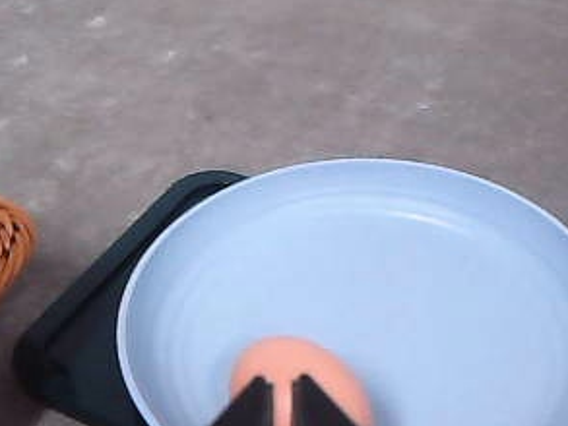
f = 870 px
the depth at the point at 547,68? Reply in plain English. -> Along the camera's viewing axis, the point at 547,68 is 56.4 centimeters out.
the depth at the point at 117,235? Reply in plain English. -> Along the camera's viewing axis, the point at 117,235 is 45.2 centimeters out.
the depth at the point at 225,31? Reply in plain English. -> Along the camera's viewing axis, the point at 225,31 is 62.7 centimeters out.
the depth at the point at 218,132? Reply in plain English. -> Along the camera's viewing axis, the point at 218,132 is 52.4 centimeters out.
the depth at the point at 433,217? Reply in plain English. -> Along the camera's viewing axis, the point at 433,217 is 42.1 centimeters out.
the depth at the point at 520,262? Reply in plain English. -> Along the camera's viewing axis, the point at 520,262 is 39.1 centimeters out.
